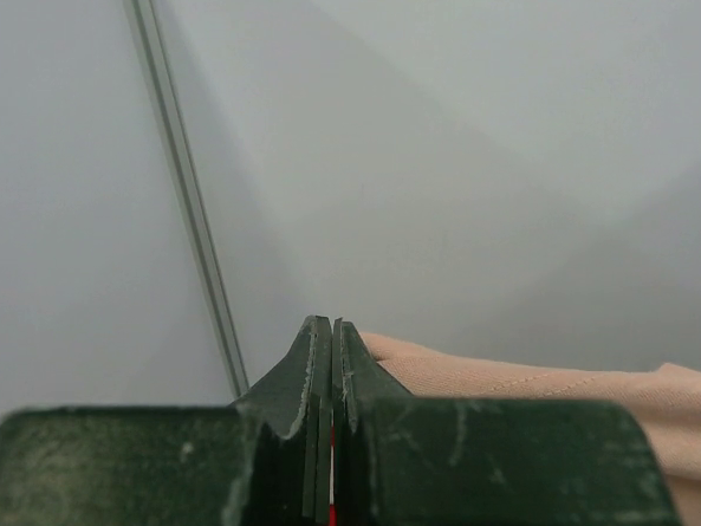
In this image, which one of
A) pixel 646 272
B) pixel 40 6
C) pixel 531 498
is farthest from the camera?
pixel 646 272

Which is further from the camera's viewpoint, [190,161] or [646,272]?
[646,272]

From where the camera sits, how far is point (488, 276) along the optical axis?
766 millimetres

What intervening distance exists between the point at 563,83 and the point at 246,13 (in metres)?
0.427

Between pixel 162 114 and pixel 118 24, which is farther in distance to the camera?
pixel 162 114

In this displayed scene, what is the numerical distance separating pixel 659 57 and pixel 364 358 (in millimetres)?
695

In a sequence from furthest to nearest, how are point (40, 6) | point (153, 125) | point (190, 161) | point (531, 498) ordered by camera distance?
point (190, 161) → point (153, 125) → point (40, 6) → point (531, 498)

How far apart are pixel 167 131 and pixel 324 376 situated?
2.106 feet

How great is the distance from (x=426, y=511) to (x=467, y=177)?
69.4cm

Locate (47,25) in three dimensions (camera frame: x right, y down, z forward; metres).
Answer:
(-0.306, -0.240, 0.461)

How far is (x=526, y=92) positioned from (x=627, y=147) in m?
0.168

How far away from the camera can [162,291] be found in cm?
63.5

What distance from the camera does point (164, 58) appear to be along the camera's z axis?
2.028 feet

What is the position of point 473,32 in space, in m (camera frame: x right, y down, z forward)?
(0.158, -0.296, 0.599)

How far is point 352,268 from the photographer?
0.771 meters

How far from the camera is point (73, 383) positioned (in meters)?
0.454

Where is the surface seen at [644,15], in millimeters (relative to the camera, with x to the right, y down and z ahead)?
(365, -306, 582)

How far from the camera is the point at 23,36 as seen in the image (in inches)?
17.02

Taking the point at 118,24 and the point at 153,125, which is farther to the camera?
the point at 153,125

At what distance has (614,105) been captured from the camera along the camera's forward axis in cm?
63.2

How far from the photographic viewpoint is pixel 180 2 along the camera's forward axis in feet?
1.948

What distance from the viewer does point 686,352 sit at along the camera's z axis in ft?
2.699

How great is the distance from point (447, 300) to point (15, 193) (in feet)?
2.024
